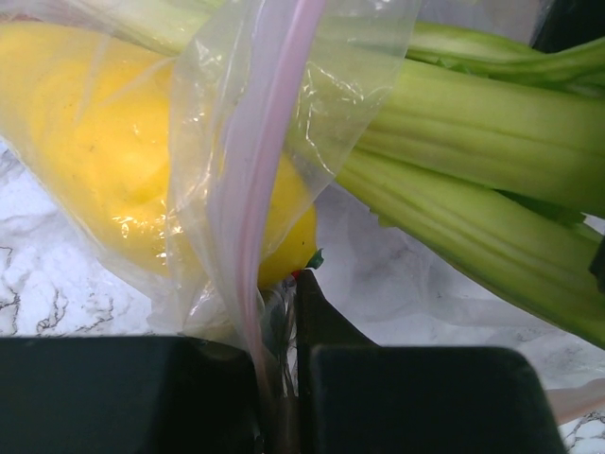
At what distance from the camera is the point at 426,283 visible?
8.34 inches

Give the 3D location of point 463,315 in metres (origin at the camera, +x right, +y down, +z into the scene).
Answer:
(0.092, 0.048, 0.213)

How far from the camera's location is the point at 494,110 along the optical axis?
0.296ft

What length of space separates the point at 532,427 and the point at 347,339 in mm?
52

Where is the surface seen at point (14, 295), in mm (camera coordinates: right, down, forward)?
(-170, 37, 214)

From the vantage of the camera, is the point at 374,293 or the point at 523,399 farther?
the point at 374,293

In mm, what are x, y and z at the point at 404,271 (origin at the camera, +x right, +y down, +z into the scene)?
(57, 23, 211)

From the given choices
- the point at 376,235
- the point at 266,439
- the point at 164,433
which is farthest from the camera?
the point at 376,235

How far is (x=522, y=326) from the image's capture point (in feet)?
0.698

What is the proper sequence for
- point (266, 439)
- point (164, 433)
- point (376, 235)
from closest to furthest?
point (164, 433)
point (266, 439)
point (376, 235)

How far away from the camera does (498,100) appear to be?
0.090 m

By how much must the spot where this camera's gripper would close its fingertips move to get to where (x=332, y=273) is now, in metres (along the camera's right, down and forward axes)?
(0.022, 0.005, 0.062)

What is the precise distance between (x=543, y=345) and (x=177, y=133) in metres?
0.226

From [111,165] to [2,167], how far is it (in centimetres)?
15.1

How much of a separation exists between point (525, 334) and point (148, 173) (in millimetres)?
217

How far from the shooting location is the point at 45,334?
216 mm

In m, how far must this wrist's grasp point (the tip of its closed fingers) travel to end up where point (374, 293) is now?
0.080

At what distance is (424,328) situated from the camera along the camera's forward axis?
8.40 inches

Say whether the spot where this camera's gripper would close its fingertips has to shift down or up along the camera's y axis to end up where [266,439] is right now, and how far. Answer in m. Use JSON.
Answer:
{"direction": "down", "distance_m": 0.026}

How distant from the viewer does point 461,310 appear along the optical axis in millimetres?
213

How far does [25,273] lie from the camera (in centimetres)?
21.3

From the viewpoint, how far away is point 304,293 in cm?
11.0

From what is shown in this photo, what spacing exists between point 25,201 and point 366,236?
7.76 inches

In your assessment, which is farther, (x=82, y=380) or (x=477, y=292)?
(x=477, y=292)

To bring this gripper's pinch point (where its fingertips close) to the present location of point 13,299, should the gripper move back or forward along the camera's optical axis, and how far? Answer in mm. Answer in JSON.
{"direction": "forward", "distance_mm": 65}

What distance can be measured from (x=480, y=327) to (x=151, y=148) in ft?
0.646
